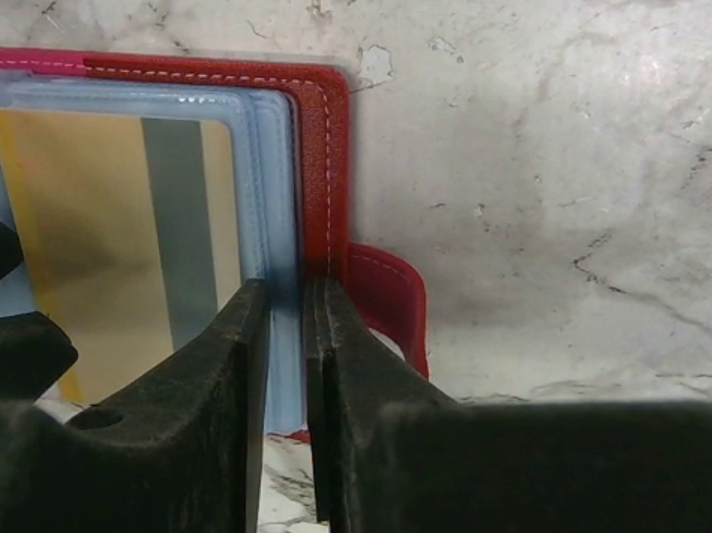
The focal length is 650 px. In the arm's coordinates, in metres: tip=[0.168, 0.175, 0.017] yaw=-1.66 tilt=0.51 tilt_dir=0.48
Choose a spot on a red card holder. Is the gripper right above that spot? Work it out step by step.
Red card holder: pixel (382, 282)
Where the gripper would land: (300, 273)
Offset right in the picture ≈ 0.021 m
Offset up in the picture ≈ 0.003 m
Picture right, in the arm's axes = (cos(yaw), sin(yaw)) = (cos(-1.66), sin(-1.66)) = (-0.089, -0.996)
Picture up, in the arm's axes = (-sin(yaw), cos(yaw)) = (0.996, -0.089)
Move = offset right × picture right + offset up × picture up = 0.021 × (-0.089, -0.996) + 0.003 × (0.996, -0.089) = (0.001, -0.021) m
New position = tip + move = (0.168, 0.175) + (0.001, -0.021) = (0.169, 0.154) m
Distance to move = √(0.001² + (-0.021)²) = 0.021 m
Lined up (within 0.02 m)? 0.021 ≥ 0.02, so no
